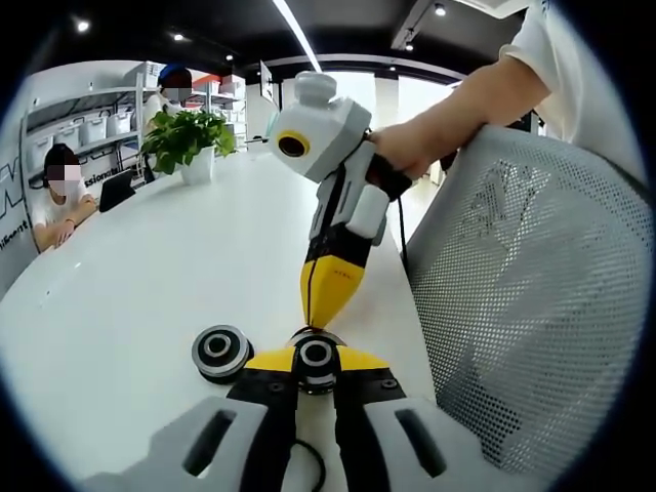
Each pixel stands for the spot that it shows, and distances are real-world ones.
d(the point at (280, 196), the point at (246, 128)): 506.0 centimeters.
depth at the point at (362, 291): 19.8 centimeters.
nearer the camera, the point at (246, 128) or the point at (280, 196): The point at (280, 196).
the point at (285, 68) range from camera: 406.5 centimeters.
